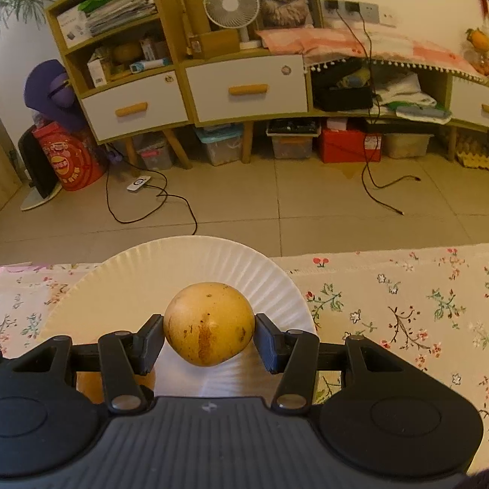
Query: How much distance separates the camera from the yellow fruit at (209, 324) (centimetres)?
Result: 11.6
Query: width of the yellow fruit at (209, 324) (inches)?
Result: 1.6
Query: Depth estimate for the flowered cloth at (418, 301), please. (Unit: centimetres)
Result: 17.9
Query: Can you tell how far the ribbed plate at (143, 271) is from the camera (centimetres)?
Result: 22.9
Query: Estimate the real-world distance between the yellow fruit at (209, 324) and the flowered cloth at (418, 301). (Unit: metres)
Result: 0.182
